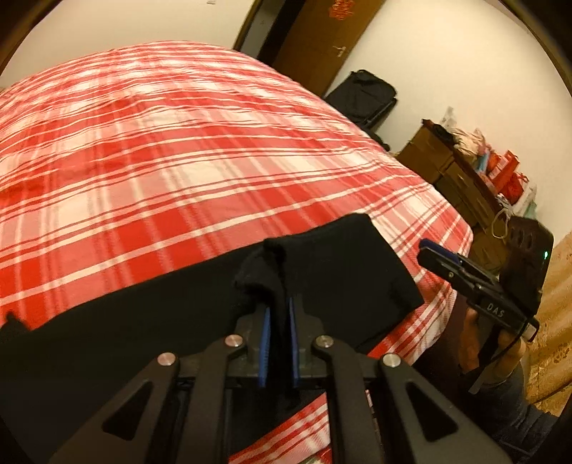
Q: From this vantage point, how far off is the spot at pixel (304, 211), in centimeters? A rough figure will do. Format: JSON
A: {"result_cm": 27}
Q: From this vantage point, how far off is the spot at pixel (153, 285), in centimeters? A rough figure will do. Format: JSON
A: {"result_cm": 15}
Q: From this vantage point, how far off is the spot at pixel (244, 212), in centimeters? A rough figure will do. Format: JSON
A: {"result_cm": 23}
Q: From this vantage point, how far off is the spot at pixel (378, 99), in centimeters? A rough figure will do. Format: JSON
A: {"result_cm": 159}
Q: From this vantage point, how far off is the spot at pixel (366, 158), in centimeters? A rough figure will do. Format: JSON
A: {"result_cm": 44}
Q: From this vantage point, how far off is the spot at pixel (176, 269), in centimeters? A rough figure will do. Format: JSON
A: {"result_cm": 17}
